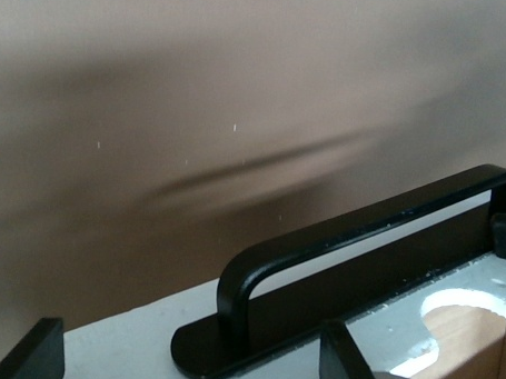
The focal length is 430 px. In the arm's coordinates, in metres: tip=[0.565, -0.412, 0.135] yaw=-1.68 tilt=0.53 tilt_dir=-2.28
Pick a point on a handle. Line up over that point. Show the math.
Handle: at (268, 258)
Where the gripper would land: (109, 191)
Error right in the picture ≈ 0.032 m
Error up in the picture ≈ 0.024 m (as if seen from straight overhead; perspective puts the point's pixel below the landing spot)
Picture right, in the arm's axes = (cos(yaw), sin(yaw)) = (cos(-1.68), sin(-1.68)) = (-0.109, -0.994)
Picture up, in the arm's axes = (-sin(yaw), cos(yaw)) = (0.994, -0.109)
Move = error right * picture right + error up * picture up = 0.032 * (-0.109, -0.994) + 0.024 * (0.994, -0.109) = (0.020, -0.034) m
Target = tip + move = (0.565, -0.412) + (0.020, -0.034) = (0.585, -0.446) m
Distance to move = sqrt(0.020^2 + (-0.034)^2) = 0.039 m
Lined up before moving (within 0.02 m)? 0.039 >= 0.02, so no
